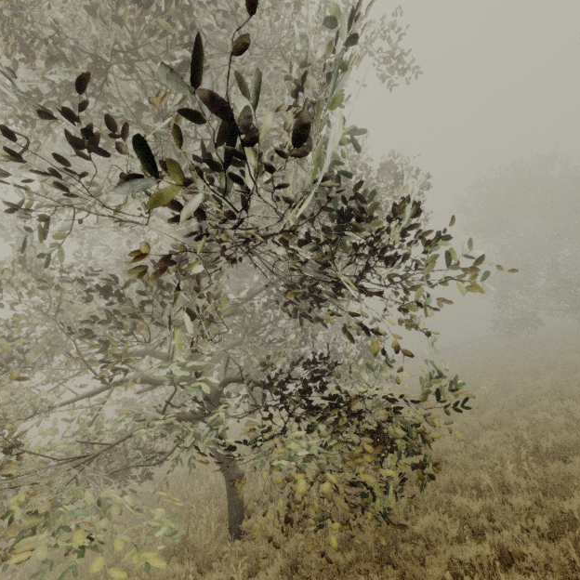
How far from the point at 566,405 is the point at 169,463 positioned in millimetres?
15377

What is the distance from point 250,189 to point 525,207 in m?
33.4

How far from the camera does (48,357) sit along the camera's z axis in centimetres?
539

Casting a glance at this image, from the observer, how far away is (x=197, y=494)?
8.44m

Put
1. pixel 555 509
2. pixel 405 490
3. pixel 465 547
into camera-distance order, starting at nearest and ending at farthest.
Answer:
1. pixel 465 547
2. pixel 555 509
3. pixel 405 490

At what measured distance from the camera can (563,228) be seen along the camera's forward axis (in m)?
24.1

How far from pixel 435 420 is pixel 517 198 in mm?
29561

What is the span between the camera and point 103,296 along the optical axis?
430 centimetres

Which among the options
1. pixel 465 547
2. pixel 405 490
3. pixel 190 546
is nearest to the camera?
pixel 465 547

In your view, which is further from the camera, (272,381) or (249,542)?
(249,542)

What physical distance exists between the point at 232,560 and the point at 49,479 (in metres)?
3.42

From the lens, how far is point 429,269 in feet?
10.4

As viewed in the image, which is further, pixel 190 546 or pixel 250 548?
pixel 190 546

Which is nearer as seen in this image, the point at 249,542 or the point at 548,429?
the point at 249,542

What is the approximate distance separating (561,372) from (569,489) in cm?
1131

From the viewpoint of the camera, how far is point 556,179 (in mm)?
25090

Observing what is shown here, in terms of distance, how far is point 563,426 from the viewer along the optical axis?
770 centimetres

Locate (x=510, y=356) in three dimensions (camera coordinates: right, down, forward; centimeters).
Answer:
(1554, 467, 2079)

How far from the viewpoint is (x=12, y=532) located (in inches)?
107

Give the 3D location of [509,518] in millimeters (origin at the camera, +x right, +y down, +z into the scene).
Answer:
(3878, 4022, 5211)

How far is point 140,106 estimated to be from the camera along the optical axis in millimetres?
4155

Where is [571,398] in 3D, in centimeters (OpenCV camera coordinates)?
(1013, 390, 1062)
